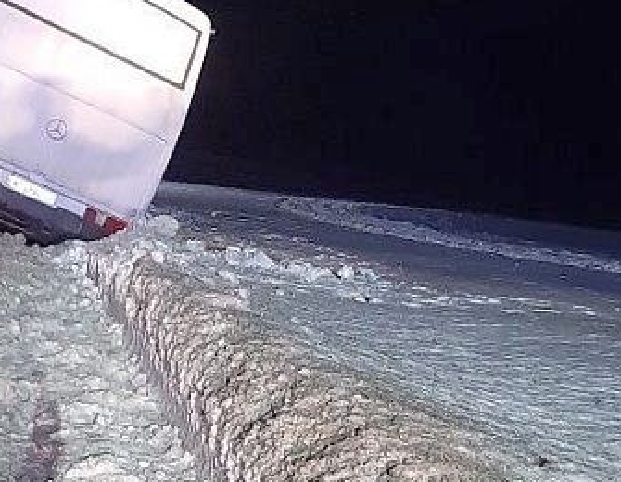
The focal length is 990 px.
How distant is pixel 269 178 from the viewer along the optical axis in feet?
94.4

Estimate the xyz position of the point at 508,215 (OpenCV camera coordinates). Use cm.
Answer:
(489, -64, 2510)

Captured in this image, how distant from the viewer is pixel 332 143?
4015 centimetres

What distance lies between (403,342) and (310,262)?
3.43 meters

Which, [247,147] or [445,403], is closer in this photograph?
[445,403]

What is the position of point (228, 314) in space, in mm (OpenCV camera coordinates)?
(-589, 525, 7130)

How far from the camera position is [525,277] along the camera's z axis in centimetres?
1173

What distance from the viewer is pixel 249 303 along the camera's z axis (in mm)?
7871

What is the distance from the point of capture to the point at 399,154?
39676 millimetres

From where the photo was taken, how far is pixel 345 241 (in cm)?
1340

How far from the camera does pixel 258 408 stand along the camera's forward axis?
5.34 metres

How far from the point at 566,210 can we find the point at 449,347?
75.8ft

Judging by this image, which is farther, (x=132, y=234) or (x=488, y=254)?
(x=488, y=254)

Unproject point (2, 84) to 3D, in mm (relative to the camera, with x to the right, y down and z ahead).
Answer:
(-3086, -1571, 9682)

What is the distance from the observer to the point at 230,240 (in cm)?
1175

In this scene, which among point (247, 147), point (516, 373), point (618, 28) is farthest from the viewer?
point (618, 28)

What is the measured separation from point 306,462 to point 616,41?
1807 inches

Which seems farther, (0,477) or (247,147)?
(247,147)

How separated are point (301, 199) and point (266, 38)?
3045 cm

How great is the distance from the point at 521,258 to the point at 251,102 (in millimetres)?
30988

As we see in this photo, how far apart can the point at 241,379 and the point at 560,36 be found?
1748 inches

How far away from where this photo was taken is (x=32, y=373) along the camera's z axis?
6.89 metres

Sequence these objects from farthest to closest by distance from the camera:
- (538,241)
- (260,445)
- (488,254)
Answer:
(538,241)
(488,254)
(260,445)
